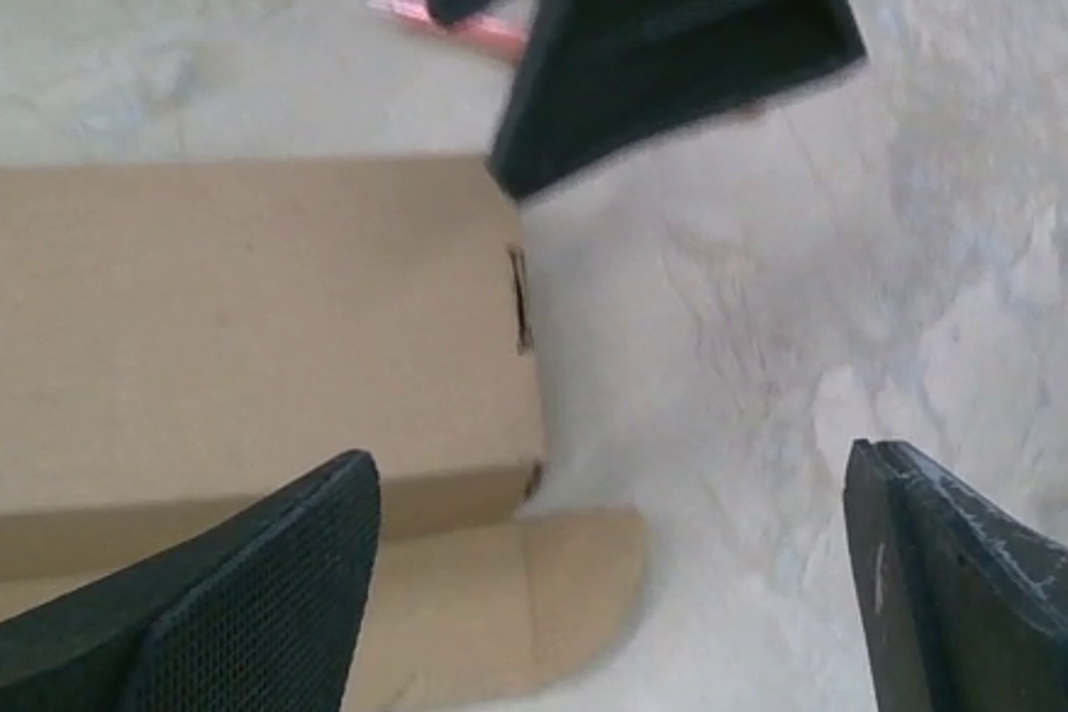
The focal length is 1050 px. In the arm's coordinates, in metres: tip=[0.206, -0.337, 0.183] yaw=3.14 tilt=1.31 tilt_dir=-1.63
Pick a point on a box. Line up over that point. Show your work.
Box: at (62, 352)
Where the gripper would land: (539, 631)
Gap right in the picture ≈ -0.122 m
Gap up in the picture ≈ 0.054 m
Picture right, in the arm's axes = (cos(yaw), sin(yaw)) = (cos(3.14), sin(3.14)) = (-1.000, 0.002)
Picture up, in the arm's axes = (-sin(yaw), cos(yaw)) = (-0.002, -1.000)
Move = gap right × picture right + gap up × picture up = -0.122 × (-1.000, 0.002) + 0.054 × (-0.002, -1.000) = (0.122, -0.054) m
Goal = tip + move = (0.206, -0.337) + (0.122, -0.054) = (0.328, -0.391) m
Distance to move = √(0.122² + (-0.054)²) = 0.133 m
Already lined up (within 0.02 m)? 0.133 ≥ 0.02, so no
